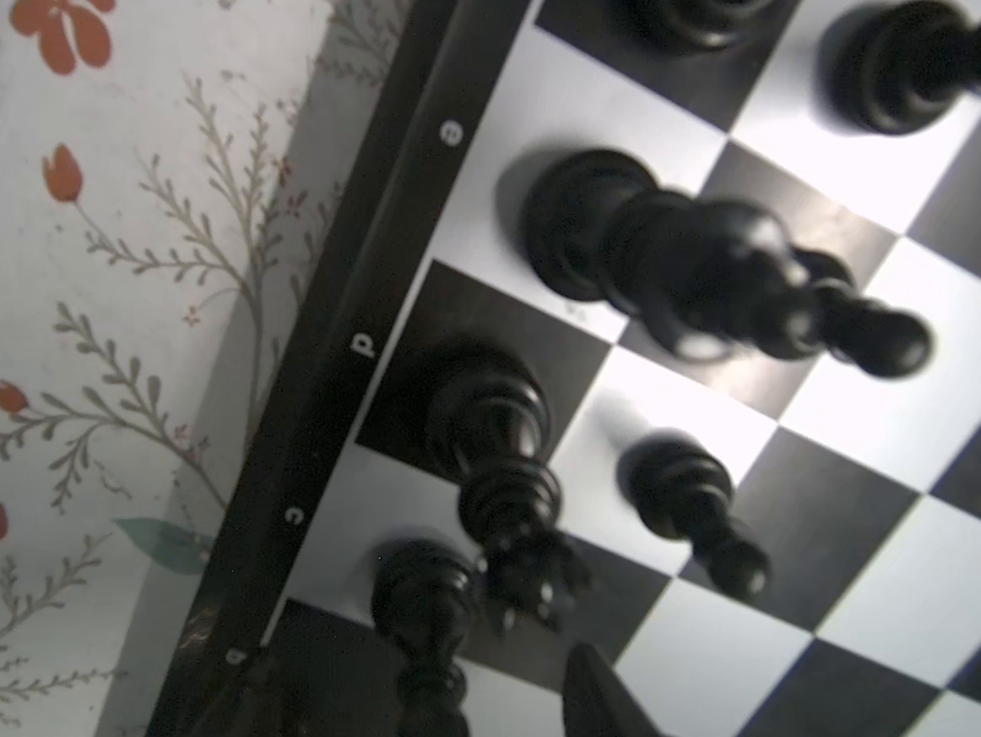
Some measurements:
Does the black pawn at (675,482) need moving right or left to be centred horizontally in the frame?
left

Look at the black pawn: is the black plastic chessman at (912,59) to its left or its right in the photo?
right

Judging by the image, which way, down or up, should the black pawn go to reach the black plastic chessman?
up

